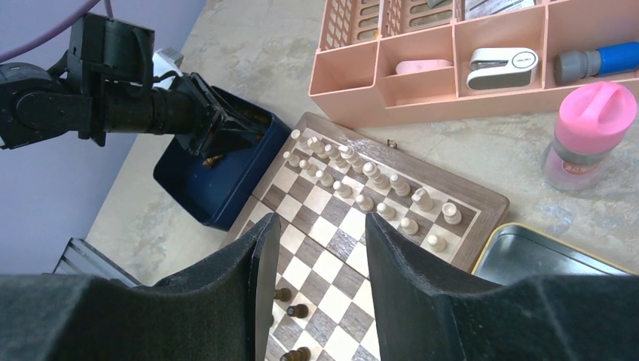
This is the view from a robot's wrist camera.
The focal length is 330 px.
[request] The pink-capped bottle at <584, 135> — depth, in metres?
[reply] 0.220 m
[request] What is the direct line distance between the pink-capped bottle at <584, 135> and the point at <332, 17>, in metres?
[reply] 0.338 m
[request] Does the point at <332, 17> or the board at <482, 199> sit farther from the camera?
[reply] The point at <332, 17>
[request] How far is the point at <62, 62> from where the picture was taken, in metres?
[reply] 0.334 m
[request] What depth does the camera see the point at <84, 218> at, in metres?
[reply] 0.688 m
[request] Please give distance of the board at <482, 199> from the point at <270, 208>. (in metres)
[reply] 0.258 m
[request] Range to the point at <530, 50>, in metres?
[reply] 0.331 m
